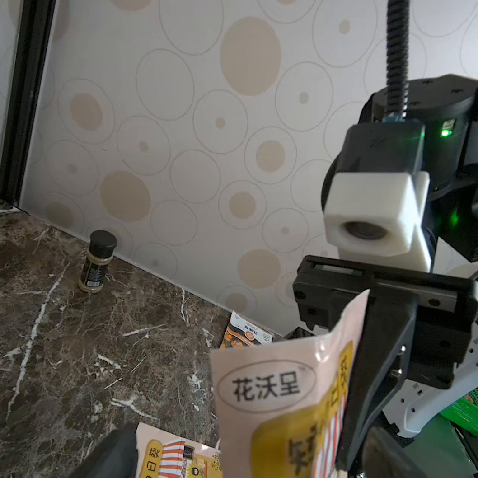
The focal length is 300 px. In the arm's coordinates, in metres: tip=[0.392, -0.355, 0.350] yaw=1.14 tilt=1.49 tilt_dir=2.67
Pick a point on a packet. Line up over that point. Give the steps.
Packet: at (282, 382)
Where the gripper would land: (246, 442)
Error right in the image ≈ -0.001 m
Error up in the image ≈ 0.004 m
Image right, in the arm's axes = (cos(yaw), sin(yaw)) = (cos(1.14), sin(1.14)) = (0.418, 0.909)
Image up, in the arm's axes = (-sin(yaw), cos(yaw)) = (-0.909, 0.418)
Move = error right × image right + error up × image up = -0.001 × (0.418, 0.909) + 0.004 × (-0.909, 0.418) = (-0.004, 0.001) m
Goal = tip + move = (0.392, -0.355) + (-0.004, 0.001) = (0.388, -0.354) m
Distance to move = √((-0.004)² + 0.001²) = 0.004 m
Lined up before moving (within 0.02 m)? 0.004 < 0.02, so yes
